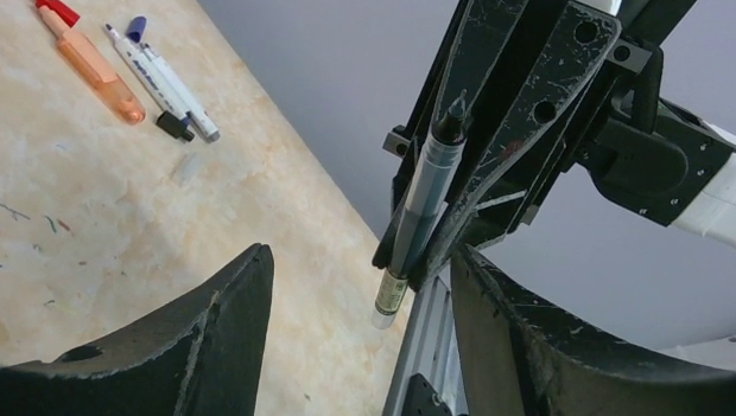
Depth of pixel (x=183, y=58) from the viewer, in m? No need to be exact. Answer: approx. 0.52 metres
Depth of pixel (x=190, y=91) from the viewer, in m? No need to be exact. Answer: approx. 0.50 metres
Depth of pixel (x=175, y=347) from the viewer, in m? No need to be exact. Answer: approx. 0.08 metres
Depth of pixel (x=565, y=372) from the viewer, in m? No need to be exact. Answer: approx. 0.07 metres
